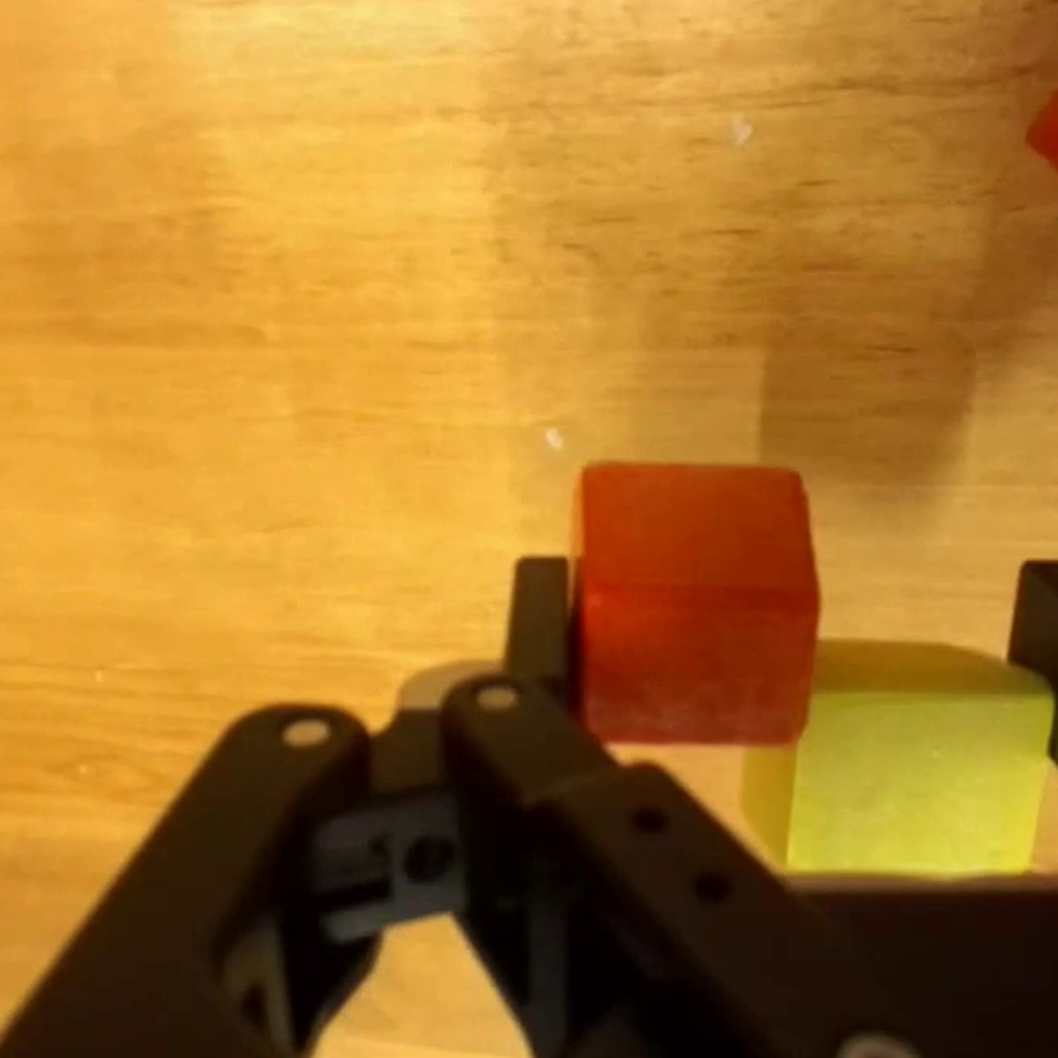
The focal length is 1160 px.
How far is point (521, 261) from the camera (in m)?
0.225
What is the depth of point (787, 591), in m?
0.144
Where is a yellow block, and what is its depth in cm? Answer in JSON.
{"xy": [902, 790], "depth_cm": 15.7}
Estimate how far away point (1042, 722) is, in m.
0.154
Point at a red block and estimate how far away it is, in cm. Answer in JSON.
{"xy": [698, 592], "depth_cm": 14.3}
